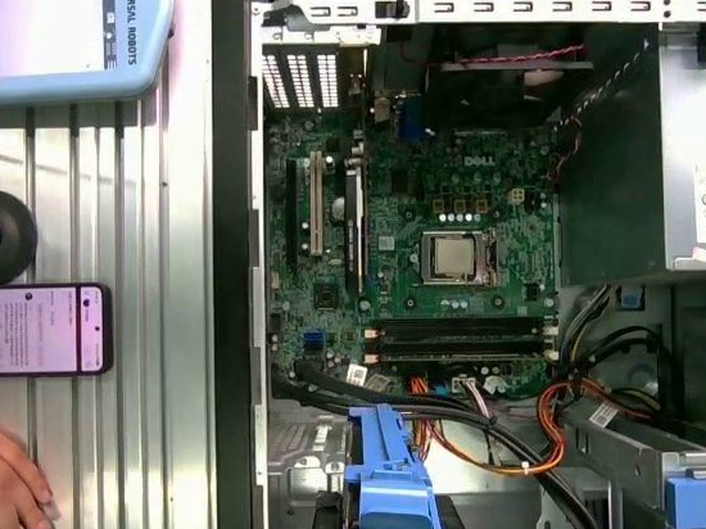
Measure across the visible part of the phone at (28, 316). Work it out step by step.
Actual size ≈ 7.7 cm
Edges: (28, 285), (29, 374)
Size in the image = √((29 − 28)² + (374 − 285)²) = 89 px
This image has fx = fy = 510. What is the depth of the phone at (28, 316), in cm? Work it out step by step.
Distance from the camera = focal length × actual size / size in the image = 510 × 7.7 / 89 = 44.1 cm
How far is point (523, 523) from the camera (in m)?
0.445
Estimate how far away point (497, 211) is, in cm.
43.3
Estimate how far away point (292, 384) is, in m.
0.419
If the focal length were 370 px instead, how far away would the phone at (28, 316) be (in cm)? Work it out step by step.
Distance from the camera = focal length × actual size / size in the image = 370 × 7.7 / 89 = 32.0 cm
